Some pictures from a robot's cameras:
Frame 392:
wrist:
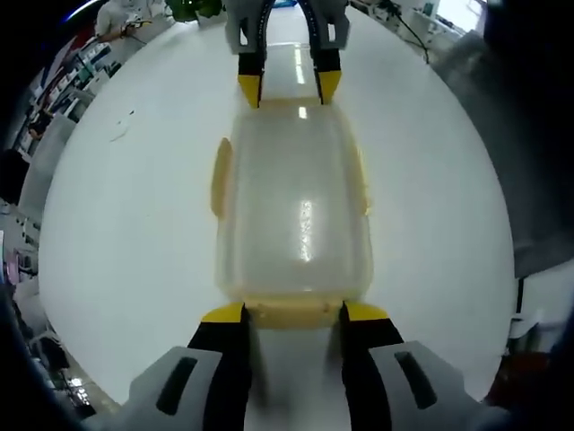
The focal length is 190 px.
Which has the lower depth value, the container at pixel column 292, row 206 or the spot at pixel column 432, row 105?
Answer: container at pixel column 292, row 206
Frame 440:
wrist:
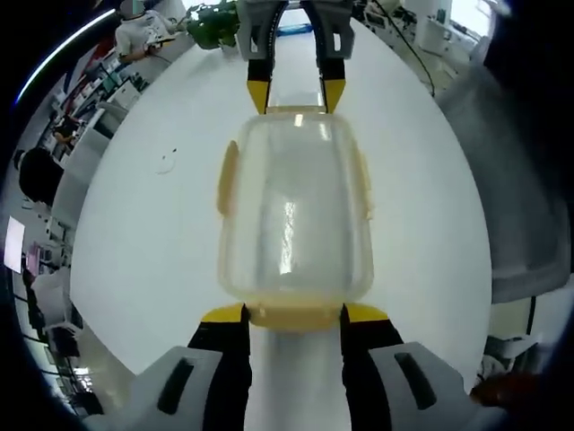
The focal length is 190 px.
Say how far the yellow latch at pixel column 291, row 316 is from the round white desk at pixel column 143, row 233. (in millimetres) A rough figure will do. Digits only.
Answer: 329
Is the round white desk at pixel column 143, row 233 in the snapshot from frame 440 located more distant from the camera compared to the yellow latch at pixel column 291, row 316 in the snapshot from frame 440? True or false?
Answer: True
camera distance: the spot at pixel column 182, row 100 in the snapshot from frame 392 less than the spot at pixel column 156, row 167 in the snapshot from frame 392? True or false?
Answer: False
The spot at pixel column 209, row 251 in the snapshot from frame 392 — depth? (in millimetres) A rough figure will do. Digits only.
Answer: 136
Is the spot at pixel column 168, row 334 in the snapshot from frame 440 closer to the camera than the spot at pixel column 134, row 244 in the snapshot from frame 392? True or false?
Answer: False
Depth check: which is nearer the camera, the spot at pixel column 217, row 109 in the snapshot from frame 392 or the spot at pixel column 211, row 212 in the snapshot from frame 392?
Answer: spot at pixel column 211, row 212 in the snapshot from frame 392
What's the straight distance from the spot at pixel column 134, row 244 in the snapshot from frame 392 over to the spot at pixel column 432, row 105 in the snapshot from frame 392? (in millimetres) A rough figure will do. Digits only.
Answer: 406
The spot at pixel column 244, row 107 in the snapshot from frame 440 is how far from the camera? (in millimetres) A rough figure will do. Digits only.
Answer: 345
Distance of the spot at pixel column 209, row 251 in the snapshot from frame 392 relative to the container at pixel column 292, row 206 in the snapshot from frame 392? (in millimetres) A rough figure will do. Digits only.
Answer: 73
